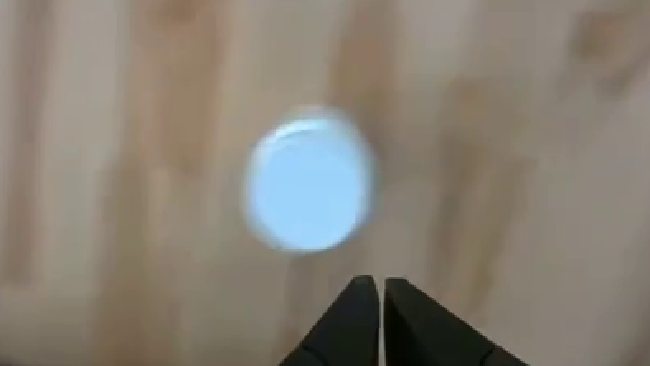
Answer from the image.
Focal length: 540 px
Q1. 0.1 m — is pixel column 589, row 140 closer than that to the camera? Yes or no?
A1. No

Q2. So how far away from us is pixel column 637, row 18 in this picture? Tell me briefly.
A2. 0.220 m.

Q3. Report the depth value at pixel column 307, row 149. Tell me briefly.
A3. 0.163 m.

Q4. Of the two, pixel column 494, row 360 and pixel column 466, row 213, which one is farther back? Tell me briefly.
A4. Pixel column 466, row 213, it's more distant.

